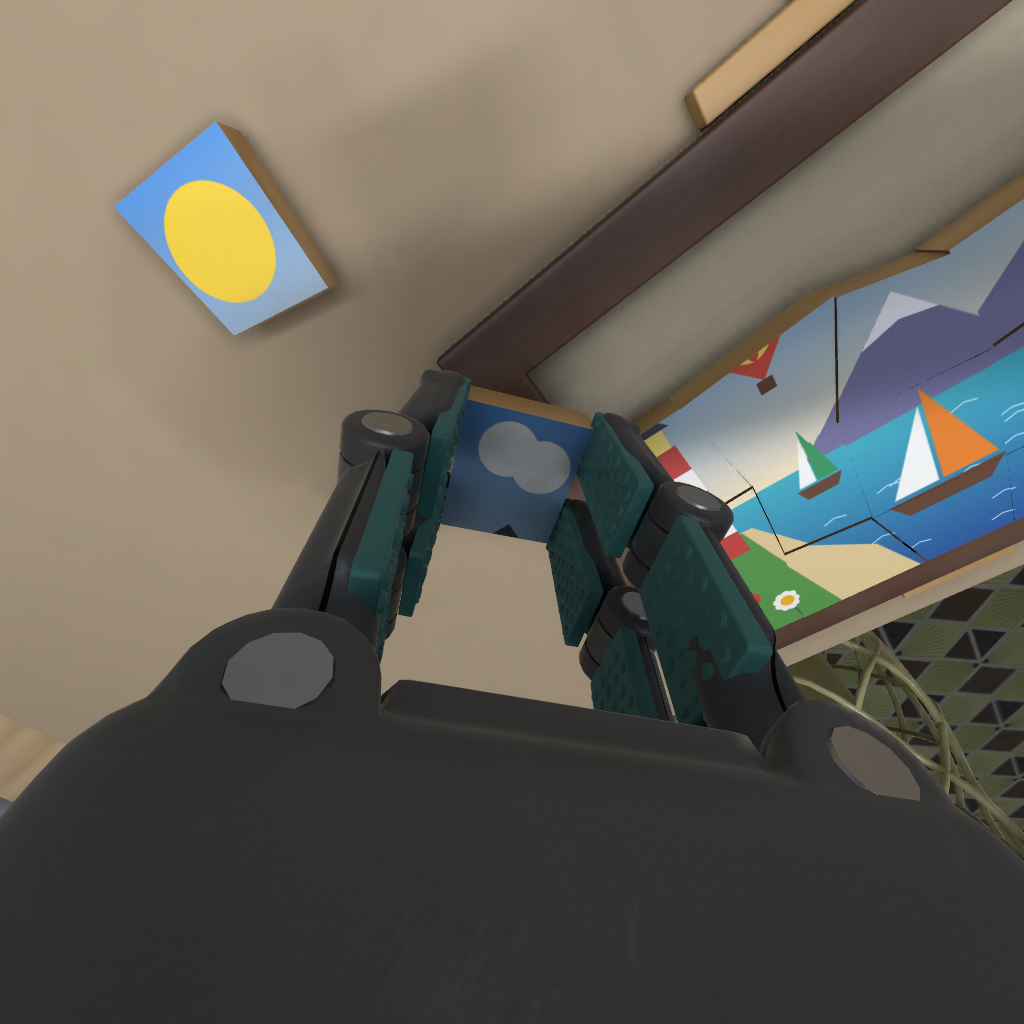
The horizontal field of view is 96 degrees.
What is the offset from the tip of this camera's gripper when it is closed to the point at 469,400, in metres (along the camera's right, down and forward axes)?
(-0.012, -0.027, -0.002)

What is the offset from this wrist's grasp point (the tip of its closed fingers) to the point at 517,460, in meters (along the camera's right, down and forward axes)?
(0.001, -0.011, 0.008)

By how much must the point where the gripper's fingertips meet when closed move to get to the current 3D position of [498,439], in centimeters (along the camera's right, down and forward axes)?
(-0.4, -1.7, 0.4)

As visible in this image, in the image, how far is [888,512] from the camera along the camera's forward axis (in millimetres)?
193

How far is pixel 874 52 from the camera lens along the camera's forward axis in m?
0.125

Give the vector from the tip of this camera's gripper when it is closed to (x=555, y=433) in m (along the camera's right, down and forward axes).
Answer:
(0.012, -0.019, 0.004)

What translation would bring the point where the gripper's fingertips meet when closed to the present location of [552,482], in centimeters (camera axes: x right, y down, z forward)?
(1.2, -0.5, 1.2)

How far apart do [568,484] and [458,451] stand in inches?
1.38

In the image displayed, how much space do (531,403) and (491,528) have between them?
0.042 meters

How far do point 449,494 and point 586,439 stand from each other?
0.148 ft

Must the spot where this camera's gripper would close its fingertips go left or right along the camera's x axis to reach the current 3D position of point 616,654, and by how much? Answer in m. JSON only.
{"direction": "right", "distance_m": 0.022}

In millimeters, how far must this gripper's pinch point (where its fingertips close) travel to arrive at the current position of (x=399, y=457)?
56

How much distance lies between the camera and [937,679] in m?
1.550

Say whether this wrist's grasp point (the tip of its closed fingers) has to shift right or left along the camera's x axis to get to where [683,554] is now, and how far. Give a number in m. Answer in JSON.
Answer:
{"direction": "right", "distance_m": 0.030}

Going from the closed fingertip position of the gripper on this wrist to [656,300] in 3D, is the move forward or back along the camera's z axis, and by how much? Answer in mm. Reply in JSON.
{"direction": "forward", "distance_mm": 35}

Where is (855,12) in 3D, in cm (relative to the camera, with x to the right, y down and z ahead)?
(9.1, -13.2, 12.1)

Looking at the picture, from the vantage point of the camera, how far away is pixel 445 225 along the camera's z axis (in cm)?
15.6

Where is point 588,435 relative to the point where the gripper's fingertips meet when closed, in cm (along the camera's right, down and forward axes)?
(2.2, -1.8, 0.4)

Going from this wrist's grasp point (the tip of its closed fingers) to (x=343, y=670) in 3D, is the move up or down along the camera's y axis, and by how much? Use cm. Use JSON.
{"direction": "down", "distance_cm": 1.7}

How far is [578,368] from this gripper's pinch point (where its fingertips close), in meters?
0.074
